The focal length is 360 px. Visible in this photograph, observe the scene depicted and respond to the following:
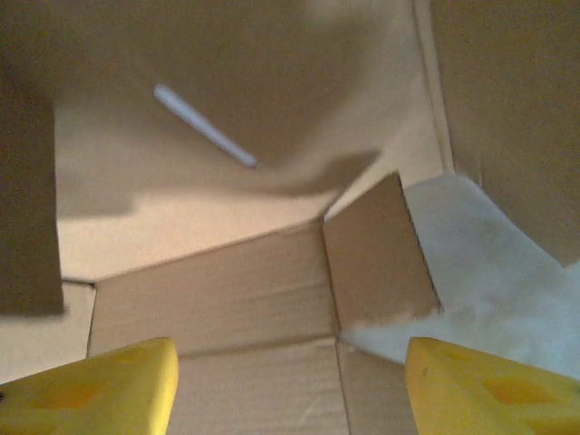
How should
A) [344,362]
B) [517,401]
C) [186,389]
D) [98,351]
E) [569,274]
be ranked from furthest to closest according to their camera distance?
[98,351] > [186,389] > [344,362] > [569,274] > [517,401]

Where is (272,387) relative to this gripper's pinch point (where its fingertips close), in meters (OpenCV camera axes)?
(-0.008, 0.033, 0.053)

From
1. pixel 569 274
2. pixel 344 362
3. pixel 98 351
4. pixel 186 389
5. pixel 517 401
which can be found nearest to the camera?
pixel 517 401

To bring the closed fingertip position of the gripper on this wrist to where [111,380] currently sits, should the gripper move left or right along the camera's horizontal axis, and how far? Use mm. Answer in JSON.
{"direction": "left", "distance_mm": 35}

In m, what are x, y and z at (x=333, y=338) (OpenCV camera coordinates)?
(0.017, 0.046, 0.140)

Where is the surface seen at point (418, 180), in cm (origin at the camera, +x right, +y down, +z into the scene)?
(5.1, -1.6, 14.1)

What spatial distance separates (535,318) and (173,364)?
112mm

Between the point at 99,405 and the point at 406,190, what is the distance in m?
0.12

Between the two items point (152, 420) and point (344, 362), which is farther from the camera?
point (344, 362)

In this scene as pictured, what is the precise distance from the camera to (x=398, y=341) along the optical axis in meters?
0.13

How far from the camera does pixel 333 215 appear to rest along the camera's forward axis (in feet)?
0.51

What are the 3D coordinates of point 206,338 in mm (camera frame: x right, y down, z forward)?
(-39, 54, 166)

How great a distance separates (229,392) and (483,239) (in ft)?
0.39

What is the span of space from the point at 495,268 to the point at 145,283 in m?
0.16

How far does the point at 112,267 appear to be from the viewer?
193 millimetres

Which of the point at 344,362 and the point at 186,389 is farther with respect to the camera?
the point at 186,389

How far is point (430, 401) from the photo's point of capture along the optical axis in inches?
3.12

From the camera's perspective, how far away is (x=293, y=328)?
0.15 m

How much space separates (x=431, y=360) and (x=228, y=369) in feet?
0.34

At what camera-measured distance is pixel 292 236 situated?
0.16m

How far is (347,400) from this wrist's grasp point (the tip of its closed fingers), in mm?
55

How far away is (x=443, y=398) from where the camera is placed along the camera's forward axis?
2.88 inches

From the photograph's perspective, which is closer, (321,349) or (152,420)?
(152,420)

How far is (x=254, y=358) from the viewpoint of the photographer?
153mm

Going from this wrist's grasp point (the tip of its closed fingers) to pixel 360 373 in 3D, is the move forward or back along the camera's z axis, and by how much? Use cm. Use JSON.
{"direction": "forward", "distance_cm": 4.0}

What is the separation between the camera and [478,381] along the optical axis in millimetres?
68

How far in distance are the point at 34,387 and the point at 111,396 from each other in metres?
0.02
